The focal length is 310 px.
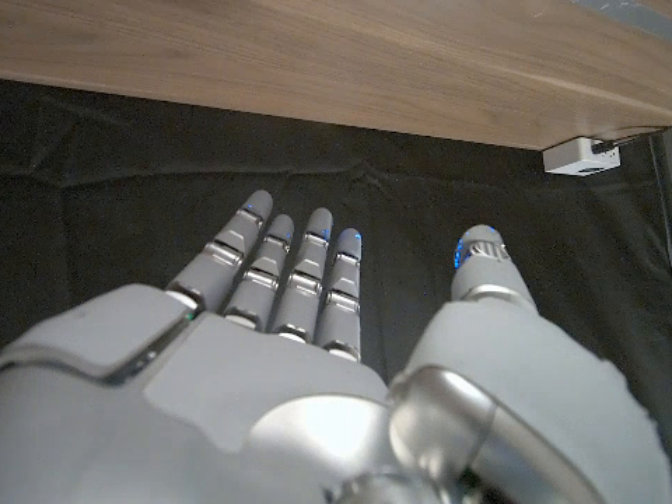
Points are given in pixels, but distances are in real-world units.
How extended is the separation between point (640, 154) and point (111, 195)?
109.5 centimetres

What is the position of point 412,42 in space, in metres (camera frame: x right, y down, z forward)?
(0.079, -0.205, 0.345)

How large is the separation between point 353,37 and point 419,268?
1.026 ft

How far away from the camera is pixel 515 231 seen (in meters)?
0.613

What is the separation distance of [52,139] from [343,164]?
1.192 feet

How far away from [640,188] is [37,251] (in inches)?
45.30

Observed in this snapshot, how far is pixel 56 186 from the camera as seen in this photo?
334mm

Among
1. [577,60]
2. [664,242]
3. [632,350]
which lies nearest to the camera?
[577,60]

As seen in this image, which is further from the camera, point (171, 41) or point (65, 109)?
point (65, 109)

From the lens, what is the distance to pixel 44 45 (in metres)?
0.279

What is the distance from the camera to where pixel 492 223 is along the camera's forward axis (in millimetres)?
591

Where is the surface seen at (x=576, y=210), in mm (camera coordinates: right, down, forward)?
(498, -78, 695)

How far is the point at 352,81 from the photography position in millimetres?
393

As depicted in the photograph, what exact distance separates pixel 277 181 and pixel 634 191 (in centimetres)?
85.0

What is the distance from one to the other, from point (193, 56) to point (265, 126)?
0.127 metres

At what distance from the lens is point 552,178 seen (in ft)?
2.240

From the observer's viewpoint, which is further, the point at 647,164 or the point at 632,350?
the point at 647,164

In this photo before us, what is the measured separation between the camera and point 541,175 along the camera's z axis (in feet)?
2.199

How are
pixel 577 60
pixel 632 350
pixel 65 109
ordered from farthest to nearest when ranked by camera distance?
pixel 632 350 > pixel 577 60 > pixel 65 109

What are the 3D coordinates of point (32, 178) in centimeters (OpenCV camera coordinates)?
(-34.0, -7.6, 32.5)

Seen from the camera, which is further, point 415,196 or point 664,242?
point 664,242

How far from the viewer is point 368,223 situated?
481 mm

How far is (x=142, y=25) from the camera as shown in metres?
0.275
